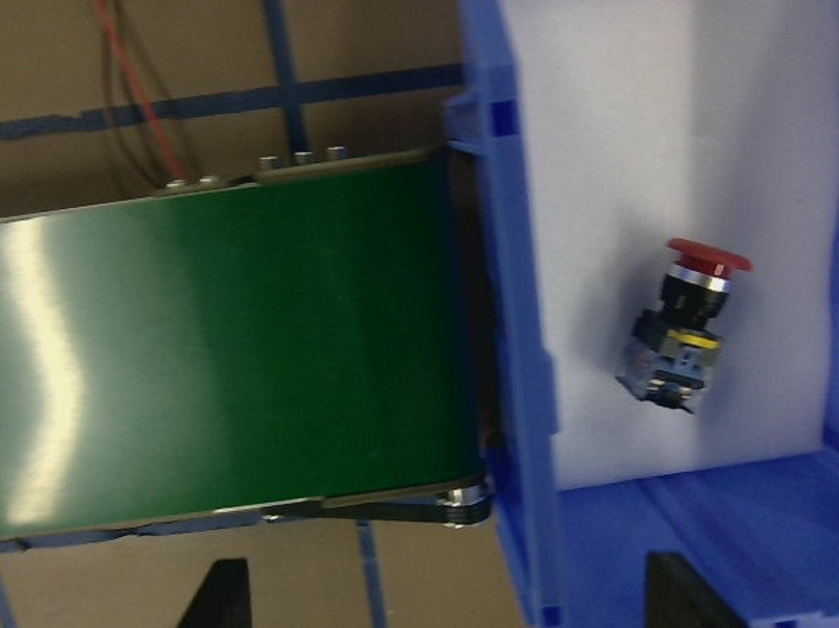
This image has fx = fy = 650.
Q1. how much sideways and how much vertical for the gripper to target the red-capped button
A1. That's 13.2 cm right and 7.6 cm up.

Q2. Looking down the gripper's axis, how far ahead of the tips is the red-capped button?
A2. Something like 14.4 cm.

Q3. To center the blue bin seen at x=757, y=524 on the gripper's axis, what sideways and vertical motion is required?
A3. The gripper should go 16.7 cm right and 5.3 cm down.

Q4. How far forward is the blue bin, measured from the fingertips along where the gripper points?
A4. Close to 15.6 cm.

